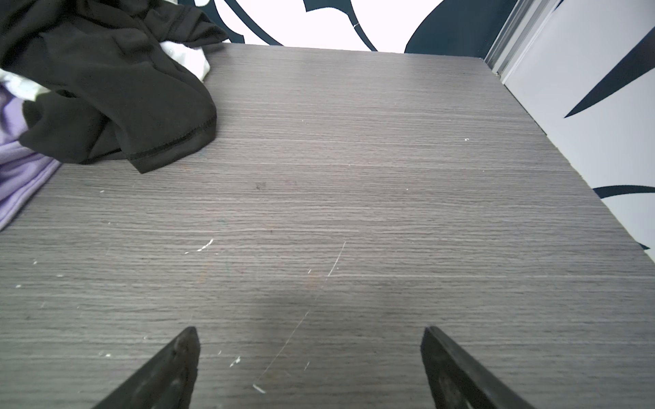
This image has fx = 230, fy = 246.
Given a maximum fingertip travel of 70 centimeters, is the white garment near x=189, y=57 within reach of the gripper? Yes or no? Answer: yes
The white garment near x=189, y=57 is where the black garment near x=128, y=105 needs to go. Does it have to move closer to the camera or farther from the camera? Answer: farther
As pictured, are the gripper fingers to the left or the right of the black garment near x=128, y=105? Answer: right
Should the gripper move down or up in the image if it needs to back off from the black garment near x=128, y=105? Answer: down
